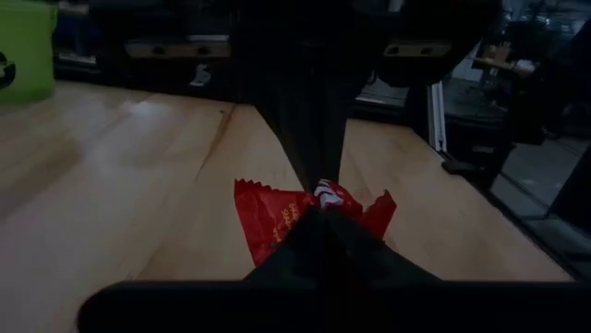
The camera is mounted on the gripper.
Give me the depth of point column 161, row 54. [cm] 14.4 centimetres.
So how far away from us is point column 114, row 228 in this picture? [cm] 22.3 centimetres.
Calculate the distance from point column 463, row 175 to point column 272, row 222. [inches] 15.5 inches.
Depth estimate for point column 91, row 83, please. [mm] 513 millimetres.
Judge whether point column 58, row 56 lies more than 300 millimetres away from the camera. Yes.
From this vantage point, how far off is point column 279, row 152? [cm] 39.3 centimetres.
